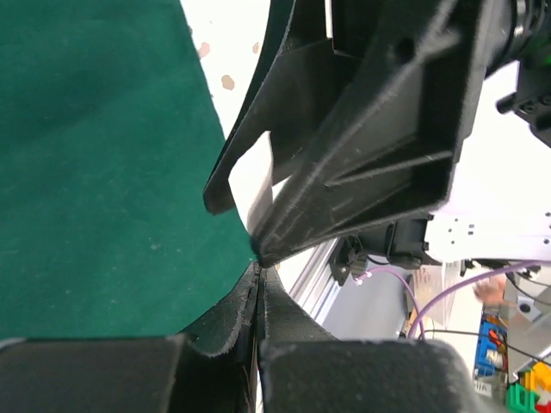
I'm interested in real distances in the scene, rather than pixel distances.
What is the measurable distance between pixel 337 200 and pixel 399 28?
57 mm

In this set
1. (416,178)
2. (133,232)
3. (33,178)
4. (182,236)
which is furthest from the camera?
(182,236)

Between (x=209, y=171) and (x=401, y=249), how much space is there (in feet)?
1.150

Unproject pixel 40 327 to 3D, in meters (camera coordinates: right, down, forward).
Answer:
(-0.149, 0.073, 0.206)

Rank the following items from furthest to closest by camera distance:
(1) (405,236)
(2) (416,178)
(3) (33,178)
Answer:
(1) (405,236), (3) (33,178), (2) (416,178)

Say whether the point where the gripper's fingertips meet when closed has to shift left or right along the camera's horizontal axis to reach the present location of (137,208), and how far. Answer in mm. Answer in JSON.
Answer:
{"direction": "left", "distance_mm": 101}

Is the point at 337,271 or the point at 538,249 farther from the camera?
the point at 337,271

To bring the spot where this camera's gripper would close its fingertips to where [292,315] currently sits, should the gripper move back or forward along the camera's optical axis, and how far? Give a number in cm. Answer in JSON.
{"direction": "back", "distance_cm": 6.2}

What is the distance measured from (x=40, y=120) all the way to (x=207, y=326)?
190 mm

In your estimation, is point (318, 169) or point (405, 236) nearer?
point (318, 169)

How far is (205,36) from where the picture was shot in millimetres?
298

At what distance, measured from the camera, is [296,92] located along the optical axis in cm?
14.8

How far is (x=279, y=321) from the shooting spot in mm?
82

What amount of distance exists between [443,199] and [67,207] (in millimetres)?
217

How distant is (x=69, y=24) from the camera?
0.204 m

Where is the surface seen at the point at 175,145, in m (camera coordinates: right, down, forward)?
(-0.088, -0.053, 0.277)

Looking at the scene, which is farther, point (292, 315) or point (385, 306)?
point (385, 306)

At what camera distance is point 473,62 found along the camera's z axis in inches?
4.10

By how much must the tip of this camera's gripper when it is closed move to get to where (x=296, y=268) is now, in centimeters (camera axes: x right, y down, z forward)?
(3.0, 5.8, 32.3)

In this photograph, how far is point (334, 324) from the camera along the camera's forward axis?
591 mm

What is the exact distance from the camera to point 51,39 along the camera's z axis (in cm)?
19.7

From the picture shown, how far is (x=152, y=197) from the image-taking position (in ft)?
0.868

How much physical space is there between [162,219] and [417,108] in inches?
8.49

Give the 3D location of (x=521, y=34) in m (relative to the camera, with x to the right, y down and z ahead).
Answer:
(0.105, -0.076, 0.145)

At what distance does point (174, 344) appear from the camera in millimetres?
33

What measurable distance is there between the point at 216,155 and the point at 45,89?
145mm

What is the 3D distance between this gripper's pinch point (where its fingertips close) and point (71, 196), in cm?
14.7
